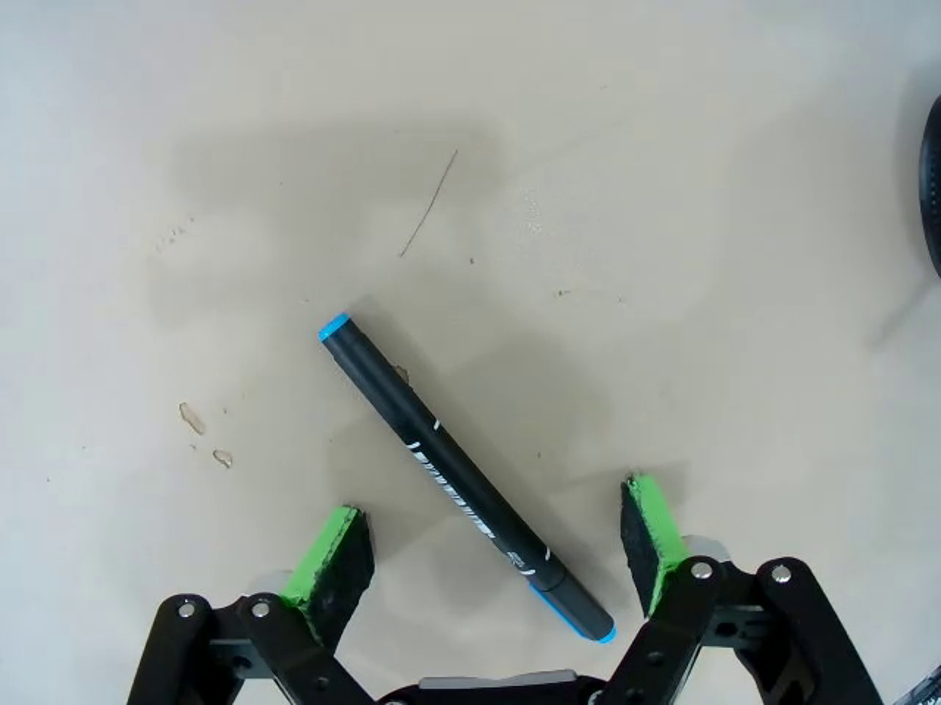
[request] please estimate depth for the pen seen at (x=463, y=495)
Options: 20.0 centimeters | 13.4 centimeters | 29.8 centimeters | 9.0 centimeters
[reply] 13.4 centimeters
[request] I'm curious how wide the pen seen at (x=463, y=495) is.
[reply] 1.0 centimeters.
